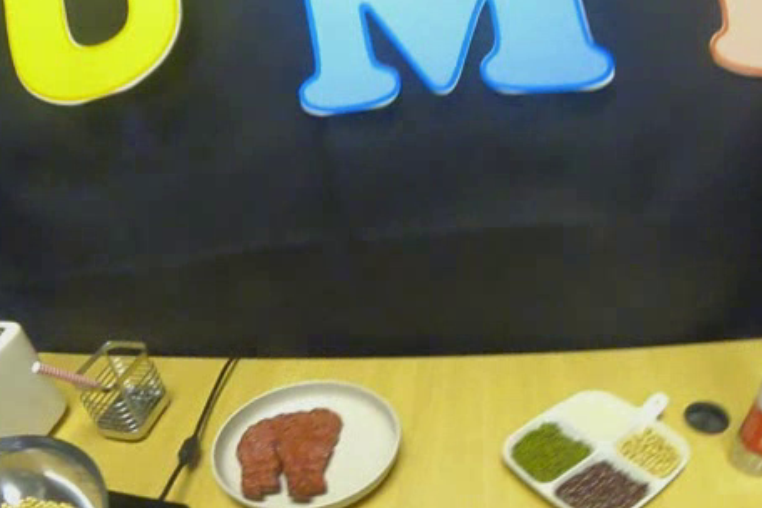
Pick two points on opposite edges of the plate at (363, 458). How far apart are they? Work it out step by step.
Actual size ~ 19.9 cm
Opposite edges: (211, 449), (398, 449)
Size in pixels = 398 - 211 = 187 px
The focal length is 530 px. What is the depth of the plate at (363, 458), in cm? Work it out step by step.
Distance from the camera = focal length * actual size / size in pixels = 530 * 19.9 / 187 = 56.4 cm
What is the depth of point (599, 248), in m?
0.588
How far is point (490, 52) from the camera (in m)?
0.502
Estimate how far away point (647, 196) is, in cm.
54.3
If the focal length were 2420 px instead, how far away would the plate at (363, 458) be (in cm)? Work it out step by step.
Distance from the camera = focal length * actual size / size in pixels = 2420 * 19.9 / 187 = 257.5 cm
